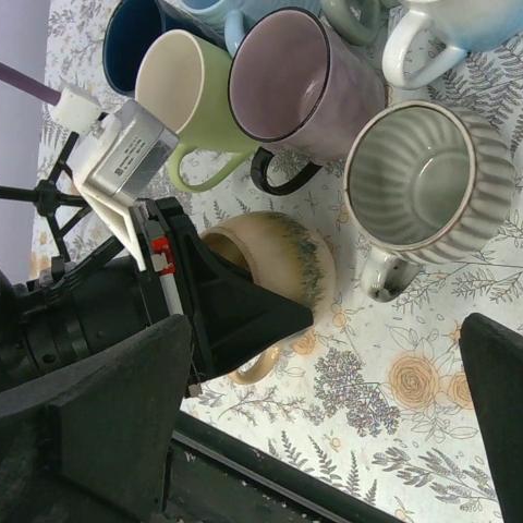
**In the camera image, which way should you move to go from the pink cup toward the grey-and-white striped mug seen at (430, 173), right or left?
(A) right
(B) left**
A

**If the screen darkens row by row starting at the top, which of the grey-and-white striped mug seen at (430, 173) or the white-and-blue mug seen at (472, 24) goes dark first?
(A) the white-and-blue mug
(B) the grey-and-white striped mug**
A

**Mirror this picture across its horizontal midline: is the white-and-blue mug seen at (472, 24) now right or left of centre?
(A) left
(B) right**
B

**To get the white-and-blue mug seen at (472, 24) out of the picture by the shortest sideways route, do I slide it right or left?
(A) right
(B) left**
A

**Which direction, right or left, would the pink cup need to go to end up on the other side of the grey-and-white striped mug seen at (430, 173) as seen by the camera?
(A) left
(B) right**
B

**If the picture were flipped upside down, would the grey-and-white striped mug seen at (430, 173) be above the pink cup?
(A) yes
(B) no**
A

